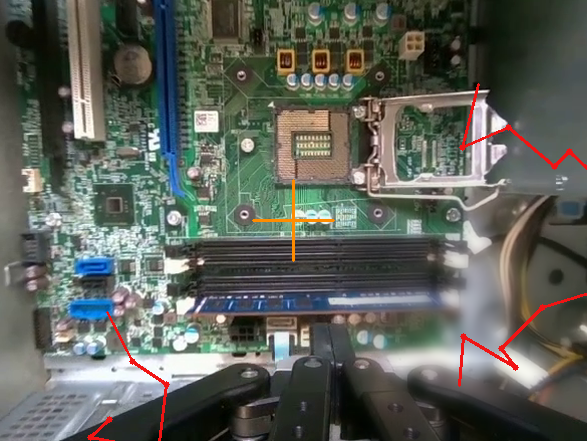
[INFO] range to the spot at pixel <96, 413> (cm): 20.4
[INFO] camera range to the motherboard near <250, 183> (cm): 22.1
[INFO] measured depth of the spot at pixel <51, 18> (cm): 20.6
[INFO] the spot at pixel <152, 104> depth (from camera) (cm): 21.6
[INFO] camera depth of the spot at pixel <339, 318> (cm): 21.6
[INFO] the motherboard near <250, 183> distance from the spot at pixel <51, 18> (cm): 13.1
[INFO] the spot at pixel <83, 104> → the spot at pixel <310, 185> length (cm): 12.4
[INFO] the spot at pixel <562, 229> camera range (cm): 23.7
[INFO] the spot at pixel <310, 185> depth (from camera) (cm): 22.2
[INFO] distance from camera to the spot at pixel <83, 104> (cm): 20.2
